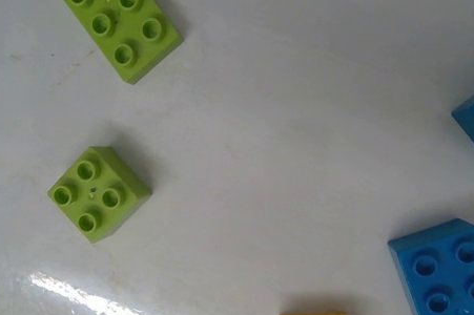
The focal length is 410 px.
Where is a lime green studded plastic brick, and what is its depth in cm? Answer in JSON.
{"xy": [100, 191], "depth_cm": 18.2}
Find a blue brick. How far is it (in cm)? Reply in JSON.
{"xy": [444, 265], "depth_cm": 16.2}
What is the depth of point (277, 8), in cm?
17.4
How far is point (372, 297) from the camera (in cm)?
18.8
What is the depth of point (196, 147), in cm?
19.0
